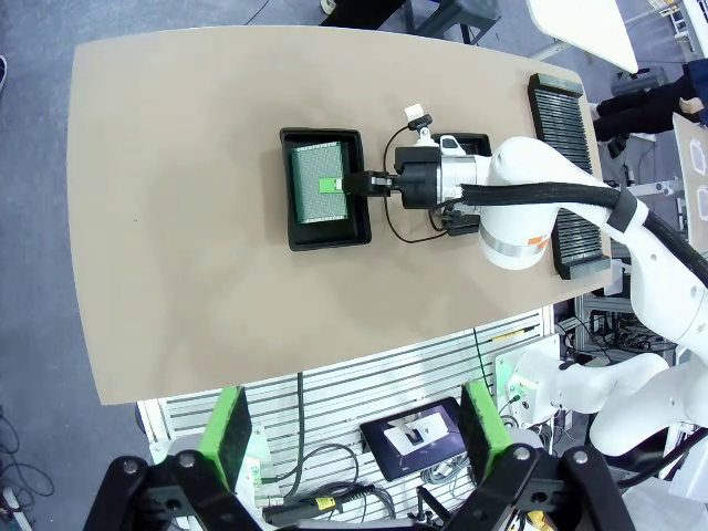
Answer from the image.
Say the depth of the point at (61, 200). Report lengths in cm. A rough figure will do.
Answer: 118
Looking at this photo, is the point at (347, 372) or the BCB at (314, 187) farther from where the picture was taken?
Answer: point at (347, 372)
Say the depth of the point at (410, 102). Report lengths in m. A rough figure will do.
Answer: 0.70
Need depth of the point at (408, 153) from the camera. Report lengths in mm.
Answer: 542
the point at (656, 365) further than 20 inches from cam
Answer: Yes
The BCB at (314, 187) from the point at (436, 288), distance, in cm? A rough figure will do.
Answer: 29
